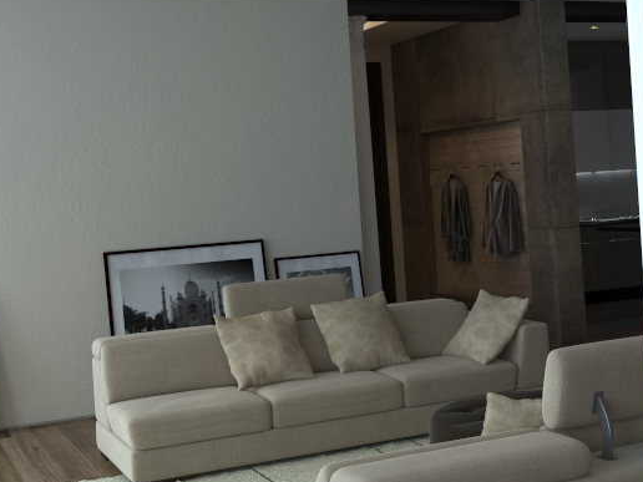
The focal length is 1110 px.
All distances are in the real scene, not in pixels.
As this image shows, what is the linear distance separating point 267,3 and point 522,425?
537 cm

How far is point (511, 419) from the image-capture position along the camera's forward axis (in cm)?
364

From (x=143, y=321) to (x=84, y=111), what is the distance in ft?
5.06

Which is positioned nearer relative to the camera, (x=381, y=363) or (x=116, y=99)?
(x=381, y=363)

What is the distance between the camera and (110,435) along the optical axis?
20.7ft

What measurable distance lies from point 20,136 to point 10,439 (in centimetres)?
202

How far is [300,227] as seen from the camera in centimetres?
847

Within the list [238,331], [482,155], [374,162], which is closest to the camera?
[238,331]

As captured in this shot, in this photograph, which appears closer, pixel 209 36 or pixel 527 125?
pixel 209 36

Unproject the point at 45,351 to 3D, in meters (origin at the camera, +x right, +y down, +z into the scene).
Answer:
(-1.89, 0.75, 7.79)

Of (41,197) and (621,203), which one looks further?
(621,203)

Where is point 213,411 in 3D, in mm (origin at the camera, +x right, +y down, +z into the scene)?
(-564, 893, 5954)

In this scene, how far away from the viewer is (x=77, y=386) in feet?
25.9

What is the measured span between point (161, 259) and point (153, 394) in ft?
6.07

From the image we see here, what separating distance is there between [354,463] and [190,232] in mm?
4984

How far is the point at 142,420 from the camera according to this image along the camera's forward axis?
5.82 m

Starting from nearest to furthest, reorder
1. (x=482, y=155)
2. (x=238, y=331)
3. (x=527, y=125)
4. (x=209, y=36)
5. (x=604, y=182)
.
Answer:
1. (x=238, y=331)
2. (x=209, y=36)
3. (x=527, y=125)
4. (x=482, y=155)
5. (x=604, y=182)

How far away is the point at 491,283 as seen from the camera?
1057 centimetres

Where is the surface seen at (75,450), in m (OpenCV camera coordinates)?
(-1.49, 1.26, 6.92)

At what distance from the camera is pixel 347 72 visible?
8.59m

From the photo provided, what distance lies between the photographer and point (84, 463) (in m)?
6.55

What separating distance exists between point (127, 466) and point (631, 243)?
26.2 feet

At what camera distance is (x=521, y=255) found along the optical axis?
10030 millimetres
